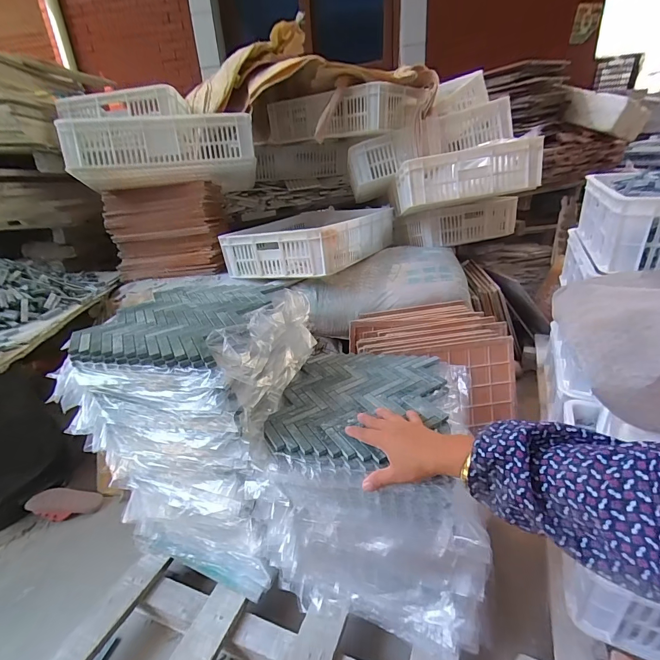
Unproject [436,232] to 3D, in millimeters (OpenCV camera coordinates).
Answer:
(391, -359, 1324)

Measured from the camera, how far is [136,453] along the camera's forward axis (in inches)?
21.02

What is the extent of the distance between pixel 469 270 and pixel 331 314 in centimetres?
61.0

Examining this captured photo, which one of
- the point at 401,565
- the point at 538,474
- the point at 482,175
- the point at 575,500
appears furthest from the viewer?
the point at 482,175

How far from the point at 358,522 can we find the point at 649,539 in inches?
12.04

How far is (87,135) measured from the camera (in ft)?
3.086

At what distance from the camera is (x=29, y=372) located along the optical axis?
130.2cm

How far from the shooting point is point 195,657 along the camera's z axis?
0.538 meters

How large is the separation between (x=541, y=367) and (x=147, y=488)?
1084 mm

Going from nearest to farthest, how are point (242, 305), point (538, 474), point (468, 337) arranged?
point (538, 474) → point (242, 305) → point (468, 337)

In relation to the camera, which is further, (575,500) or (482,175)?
(482,175)

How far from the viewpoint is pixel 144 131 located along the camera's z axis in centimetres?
97.2

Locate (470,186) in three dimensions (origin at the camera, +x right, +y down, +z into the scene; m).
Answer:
(0.432, -0.439, 1.107)

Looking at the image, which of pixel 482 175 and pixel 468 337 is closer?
pixel 468 337

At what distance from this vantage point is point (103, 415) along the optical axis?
1.666ft

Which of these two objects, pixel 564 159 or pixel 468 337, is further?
pixel 564 159

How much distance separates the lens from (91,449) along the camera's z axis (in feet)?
1.895

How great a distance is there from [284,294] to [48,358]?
122.2 centimetres

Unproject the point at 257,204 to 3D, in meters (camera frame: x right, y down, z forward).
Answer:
(-0.282, -0.484, 1.396)

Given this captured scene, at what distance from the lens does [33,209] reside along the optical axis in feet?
3.562

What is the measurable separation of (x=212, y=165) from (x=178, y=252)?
28.4 centimetres

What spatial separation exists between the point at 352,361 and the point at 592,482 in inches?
16.88

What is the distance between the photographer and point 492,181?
109.3cm
